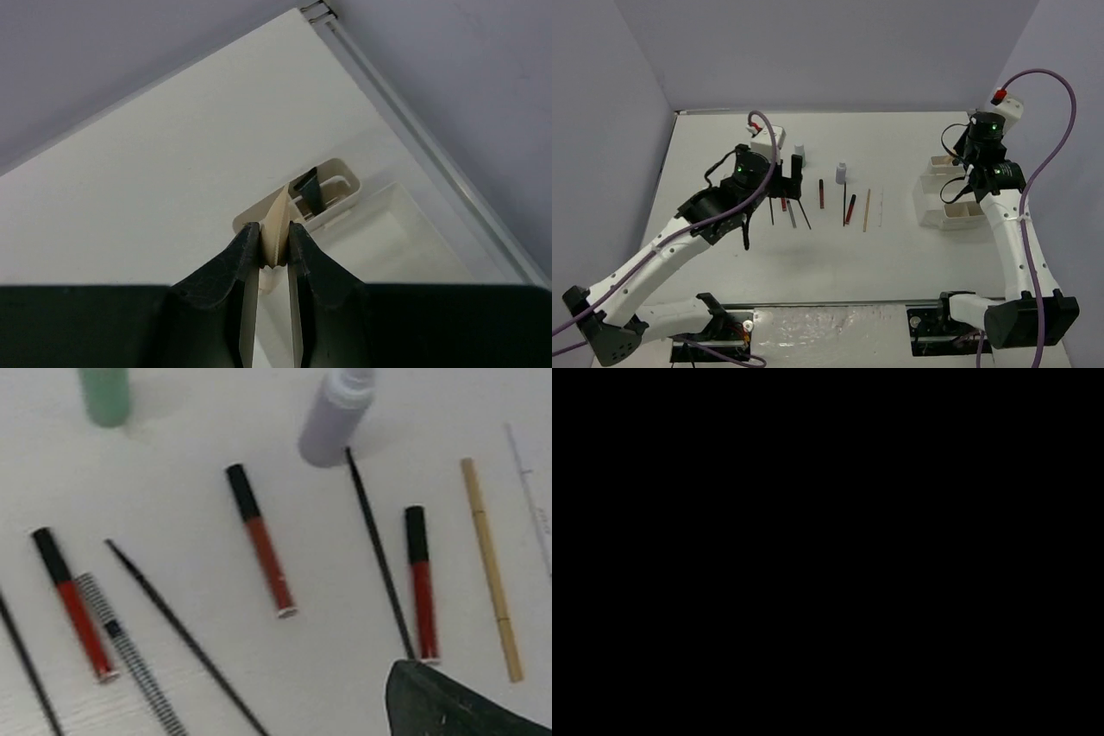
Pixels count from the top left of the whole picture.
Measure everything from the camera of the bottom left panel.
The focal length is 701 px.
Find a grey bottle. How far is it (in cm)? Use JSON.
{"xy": [336, 406], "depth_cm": 40.1}
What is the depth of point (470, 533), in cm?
46.2
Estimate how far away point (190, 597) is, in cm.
43.9
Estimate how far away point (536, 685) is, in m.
0.436
